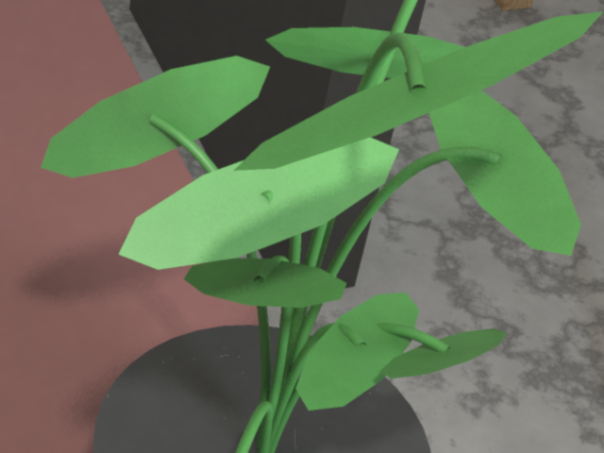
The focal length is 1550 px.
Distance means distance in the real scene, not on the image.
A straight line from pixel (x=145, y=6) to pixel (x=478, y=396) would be 0.73 metres long.
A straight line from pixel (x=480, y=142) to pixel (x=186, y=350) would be 0.21 metres long.
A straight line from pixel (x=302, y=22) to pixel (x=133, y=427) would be 1.00 metres long.
